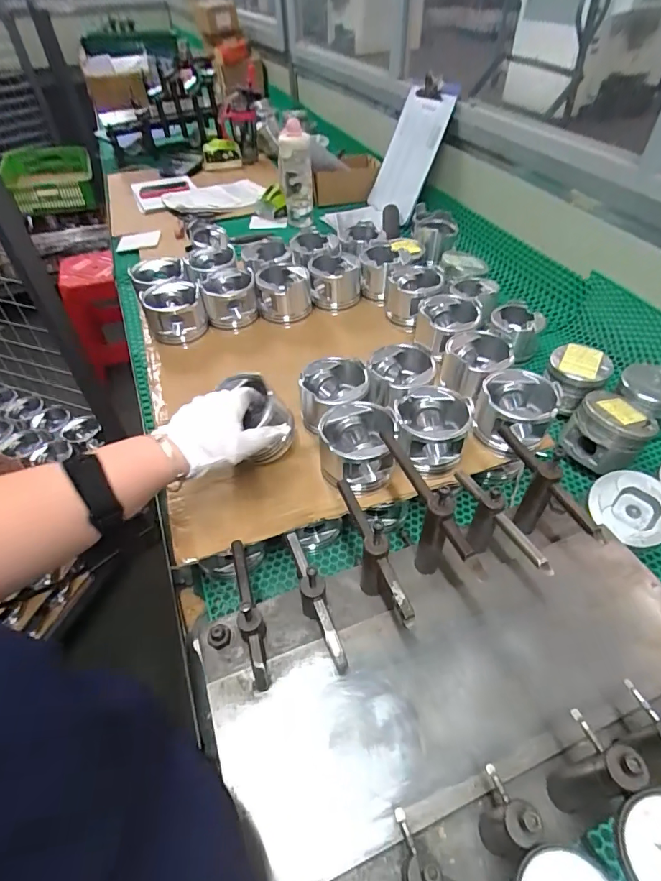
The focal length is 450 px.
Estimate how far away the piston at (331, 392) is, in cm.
60.7
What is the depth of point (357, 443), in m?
0.517
